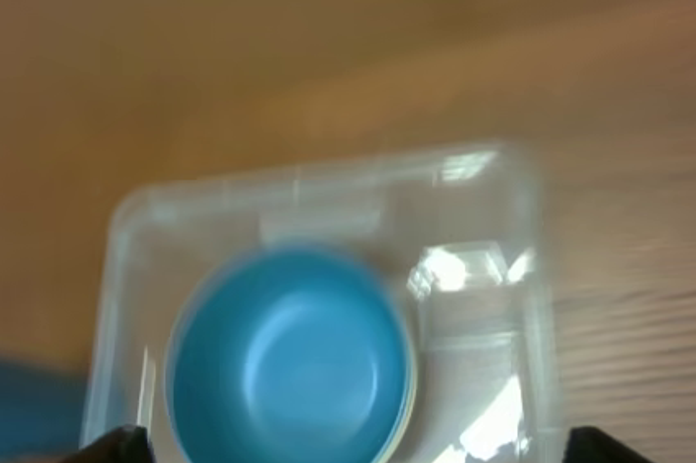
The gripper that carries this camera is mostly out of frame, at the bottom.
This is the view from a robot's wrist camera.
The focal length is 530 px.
[request] Estimate how far the container seen at (431,210) sits to the left or right of the gripper tips. Reply in plain English.
[reply] Maybe 5.0cm to the right.
[request] am i left of the blue bowl seen at (290,377)
(yes/no)
[reply] no
[request] Along the viewing direction, how far away is the container seen at (431,210)? Reply in plain English.
[reply] I'd say 33.5cm.
[request] how far away is the blue bowl seen at (290,377) from the camera in this shot
Reply in plain English.
[reply] I'd estimate 40.6cm.
